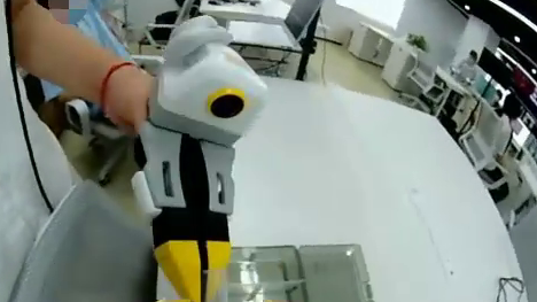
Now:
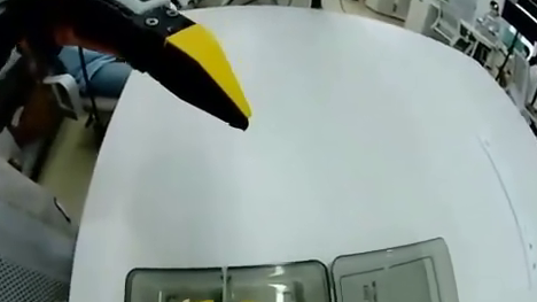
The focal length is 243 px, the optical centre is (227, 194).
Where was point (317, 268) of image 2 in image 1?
[294, 249]
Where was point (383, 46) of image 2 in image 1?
[351, 118]
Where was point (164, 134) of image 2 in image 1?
hidden
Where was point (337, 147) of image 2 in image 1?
[307, 196]
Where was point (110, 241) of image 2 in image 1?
hidden
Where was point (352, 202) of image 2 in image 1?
[312, 226]
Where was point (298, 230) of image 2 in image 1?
[284, 237]
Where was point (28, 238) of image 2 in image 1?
[137, 233]
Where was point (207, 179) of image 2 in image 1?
[238, 209]
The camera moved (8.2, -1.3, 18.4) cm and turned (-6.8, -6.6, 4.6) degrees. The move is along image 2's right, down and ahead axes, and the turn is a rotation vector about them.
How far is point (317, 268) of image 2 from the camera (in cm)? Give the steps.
Same point in image 1: (294, 249)
Lens distortion: too large to triangulate
Depth ~ 12.5 cm
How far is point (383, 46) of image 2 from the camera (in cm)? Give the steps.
Same point in image 1: (351, 118)
Lens distortion: too large to triangulate
Depth ~ 36.1 cm
